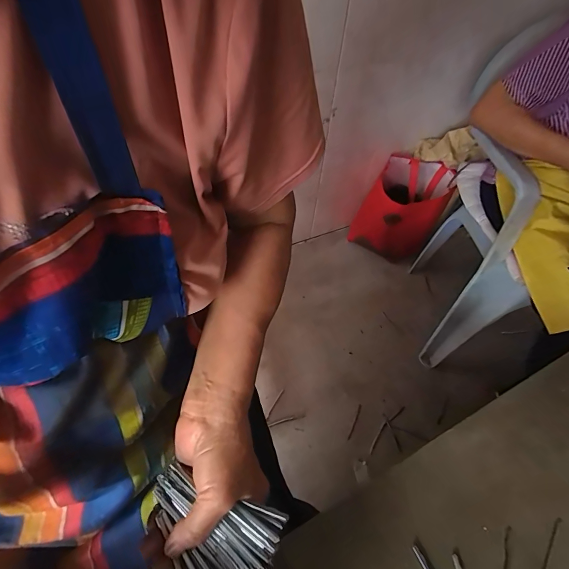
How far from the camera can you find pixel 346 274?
1.219m

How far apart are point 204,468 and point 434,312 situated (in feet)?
3.461

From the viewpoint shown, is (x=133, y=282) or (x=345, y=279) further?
(x=345, y=279)

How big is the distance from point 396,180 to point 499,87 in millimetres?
505

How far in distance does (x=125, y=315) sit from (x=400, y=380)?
96.3 cm

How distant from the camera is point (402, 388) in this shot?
3.311ft

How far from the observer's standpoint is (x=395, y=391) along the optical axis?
998 millimetres

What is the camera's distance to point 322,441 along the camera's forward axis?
34.90 inches

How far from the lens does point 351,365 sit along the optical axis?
102.2 centimetres

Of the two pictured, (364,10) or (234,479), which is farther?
(364,10)

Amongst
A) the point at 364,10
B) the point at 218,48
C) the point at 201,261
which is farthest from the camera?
the point at 364,10

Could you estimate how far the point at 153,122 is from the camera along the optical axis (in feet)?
0.575

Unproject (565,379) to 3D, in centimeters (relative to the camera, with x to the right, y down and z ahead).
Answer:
(40.6, 13.8, 49.0)

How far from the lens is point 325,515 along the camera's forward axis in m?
0.376

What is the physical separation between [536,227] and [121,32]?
2.681 ft

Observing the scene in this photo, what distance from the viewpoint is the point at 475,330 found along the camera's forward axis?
0.859 m

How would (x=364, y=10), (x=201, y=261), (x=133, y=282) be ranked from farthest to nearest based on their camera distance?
(x=364, y=10) > (x=201, y=261) > (x=133, y=282)

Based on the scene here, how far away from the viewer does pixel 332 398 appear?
94.5cm

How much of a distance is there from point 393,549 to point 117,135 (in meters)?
0.449

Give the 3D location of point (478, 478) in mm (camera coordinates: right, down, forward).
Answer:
(231, 231, 403)

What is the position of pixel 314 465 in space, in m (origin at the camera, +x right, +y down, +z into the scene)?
(0.076, 0.466, 0.865)

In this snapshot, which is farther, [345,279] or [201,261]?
[345,279]

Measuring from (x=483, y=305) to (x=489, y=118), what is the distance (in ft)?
1.342
